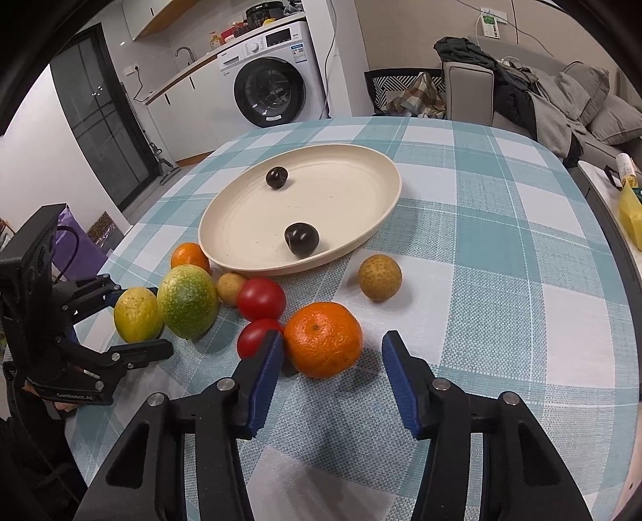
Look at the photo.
From where the camera sits, does the point at (133, 179) lie nearer than the point at (393, 246)? (Y/N) N
Depth to the point at (404, 260), please. (in cm) 17.0
Camera distance of the point at (260, 146) in cm? 40.1
